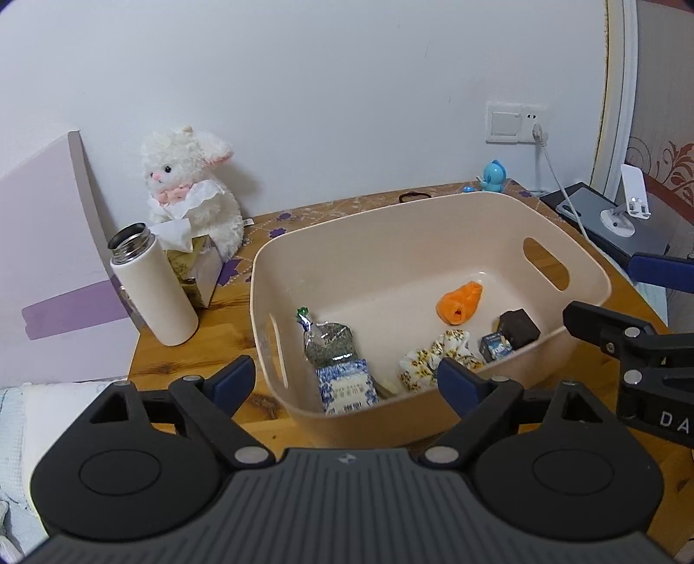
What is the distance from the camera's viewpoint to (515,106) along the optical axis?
0.543 meters

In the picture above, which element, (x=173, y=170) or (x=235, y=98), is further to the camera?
(x=235, y=98)

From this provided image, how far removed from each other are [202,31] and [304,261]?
0.427 metres

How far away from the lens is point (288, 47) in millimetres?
419

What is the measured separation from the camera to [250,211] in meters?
0.601

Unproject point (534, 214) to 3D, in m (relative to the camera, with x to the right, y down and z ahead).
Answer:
(0.206, -0.075, 0.310)

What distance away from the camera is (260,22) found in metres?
0.380

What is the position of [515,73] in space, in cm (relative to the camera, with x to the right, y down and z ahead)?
(34.2, -42.8, 49.7)

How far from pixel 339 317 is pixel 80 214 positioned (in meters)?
0.508

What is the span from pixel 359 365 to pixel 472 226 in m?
0.219

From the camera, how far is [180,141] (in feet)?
1.326

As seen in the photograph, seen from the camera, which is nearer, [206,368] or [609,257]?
[206,368]

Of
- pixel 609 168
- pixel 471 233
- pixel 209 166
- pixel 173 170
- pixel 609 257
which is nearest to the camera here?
pixel 471 233

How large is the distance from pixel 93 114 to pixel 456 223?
0.633 m

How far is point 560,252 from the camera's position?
284mm

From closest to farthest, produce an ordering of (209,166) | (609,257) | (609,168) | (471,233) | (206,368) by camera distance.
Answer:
(206,368) → (471,233) → (209,166) → (609,257) → (609,168)

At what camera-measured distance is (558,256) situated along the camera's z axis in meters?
0.288

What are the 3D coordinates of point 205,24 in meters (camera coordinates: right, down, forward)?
(-0.229, -0.415, 0.356)

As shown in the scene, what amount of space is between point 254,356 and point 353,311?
0.128 meters

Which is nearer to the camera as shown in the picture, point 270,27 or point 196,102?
point 270,27

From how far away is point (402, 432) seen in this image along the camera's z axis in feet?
0.689

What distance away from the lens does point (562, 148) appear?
24.63 inches

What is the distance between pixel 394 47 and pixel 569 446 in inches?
23.34
